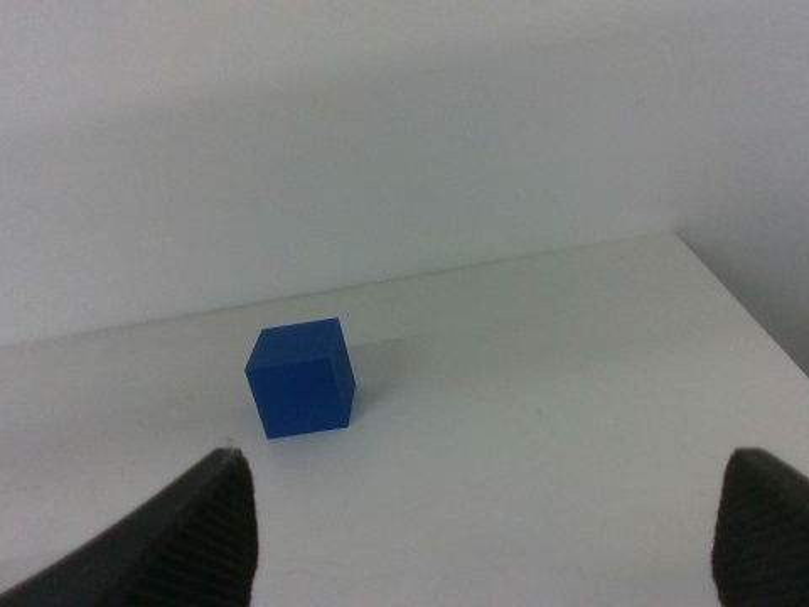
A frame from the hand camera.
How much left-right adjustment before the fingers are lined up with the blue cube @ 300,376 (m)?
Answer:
I'd say 0.092 m to the left.
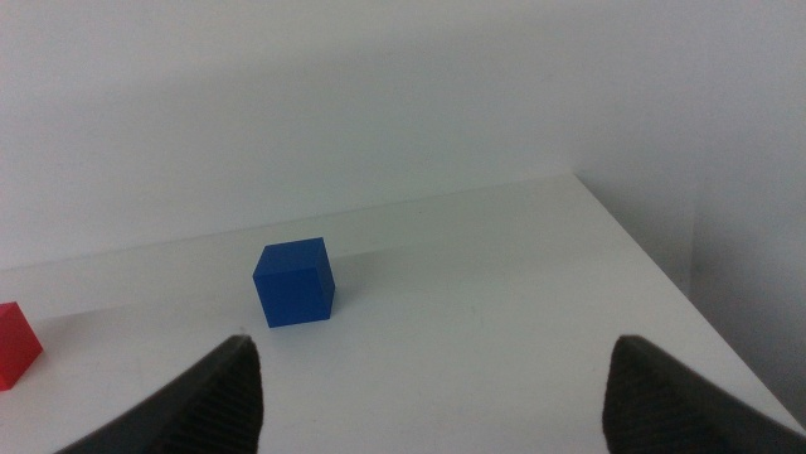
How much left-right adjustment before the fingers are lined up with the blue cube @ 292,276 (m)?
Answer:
I'd say 0.094 m to the left.
